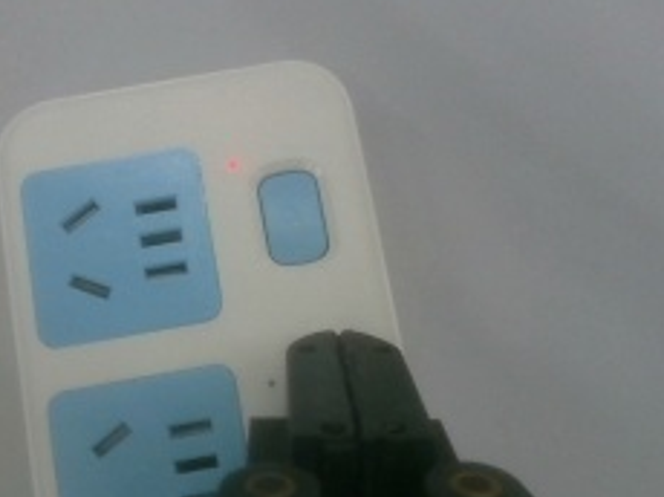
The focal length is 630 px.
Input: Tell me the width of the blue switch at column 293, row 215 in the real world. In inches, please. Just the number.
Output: 0.4
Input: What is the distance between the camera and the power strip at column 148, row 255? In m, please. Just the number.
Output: 0.117
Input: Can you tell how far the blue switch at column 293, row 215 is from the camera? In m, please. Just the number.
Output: 0.119
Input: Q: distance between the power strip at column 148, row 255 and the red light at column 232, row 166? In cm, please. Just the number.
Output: 2.4
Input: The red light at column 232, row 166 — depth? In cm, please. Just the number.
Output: 12.1
